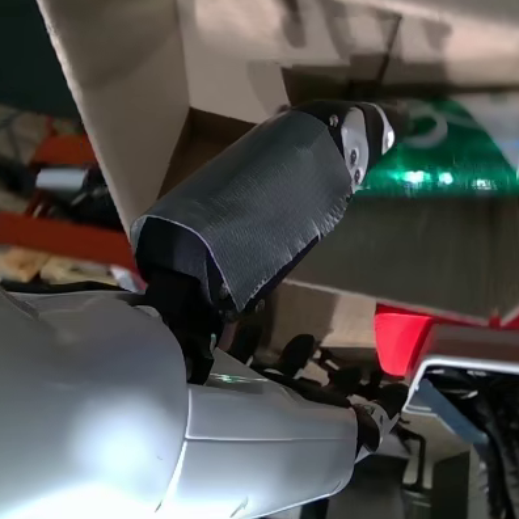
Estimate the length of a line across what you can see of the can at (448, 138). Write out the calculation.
Actual span ≈ 4.9 cm
Opposite edges: (448, 97), (448, 195)
Span in pixels = 195 − 97 = 98 px
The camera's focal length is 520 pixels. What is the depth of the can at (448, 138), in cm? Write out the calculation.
Distance from the camera = focal length × actual span ÷ span in pixels = 520 × 4.9 ÷ 98 = 26.0 cm
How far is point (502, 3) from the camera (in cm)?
14.4
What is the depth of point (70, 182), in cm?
138.3
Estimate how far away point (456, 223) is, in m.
0.321
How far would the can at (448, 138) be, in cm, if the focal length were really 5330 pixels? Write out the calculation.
Distance from the camera = focal length × actual span ÷ span in pixels = 5330 × 4.9 ÷ 98 = 266.5 cm
